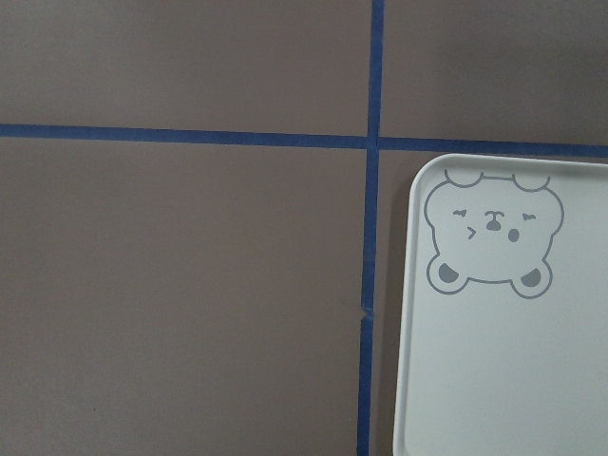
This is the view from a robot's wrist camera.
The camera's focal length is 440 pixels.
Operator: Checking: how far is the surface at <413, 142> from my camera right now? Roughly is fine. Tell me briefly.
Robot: Looks like 35 centimeters.
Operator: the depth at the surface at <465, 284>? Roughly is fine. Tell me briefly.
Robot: The surface at <465, 284> sits about 35 centimeters away.
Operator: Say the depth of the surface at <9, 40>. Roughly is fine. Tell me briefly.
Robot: The surface at <9, 40> sits about 34 centimeters away.
